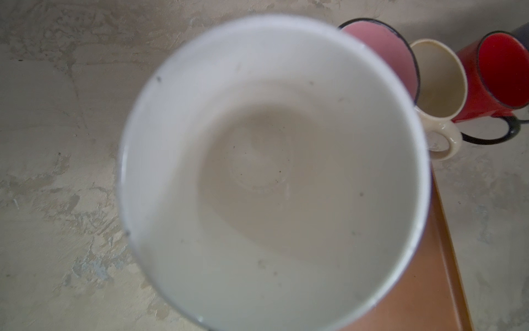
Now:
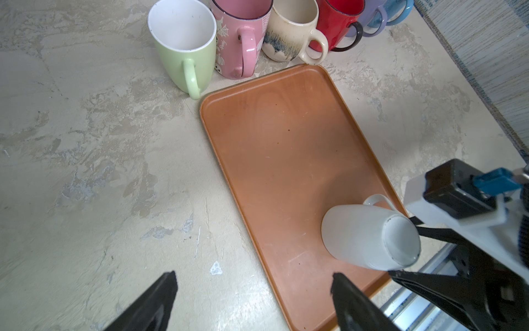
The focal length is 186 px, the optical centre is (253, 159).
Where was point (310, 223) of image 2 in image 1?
out of view
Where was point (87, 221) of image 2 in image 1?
[95, 311]
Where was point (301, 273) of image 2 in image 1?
out of view
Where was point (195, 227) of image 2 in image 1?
out of view
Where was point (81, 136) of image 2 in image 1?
[103, 196]
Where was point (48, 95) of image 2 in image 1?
[73, 131]
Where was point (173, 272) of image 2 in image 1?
moved
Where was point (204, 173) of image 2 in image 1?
hidden
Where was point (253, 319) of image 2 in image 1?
out of view
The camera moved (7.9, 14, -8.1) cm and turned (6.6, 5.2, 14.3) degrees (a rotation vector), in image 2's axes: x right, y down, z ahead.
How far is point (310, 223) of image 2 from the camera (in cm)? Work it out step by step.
In image 1: out of view, so can't triangulate
Depth ≈ 30.0 cm
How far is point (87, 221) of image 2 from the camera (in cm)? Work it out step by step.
In image 1: (95, 311)
Lens distortion: small, but non-square pixels can throw off triangulation
Depth ≈ 24.8 cm
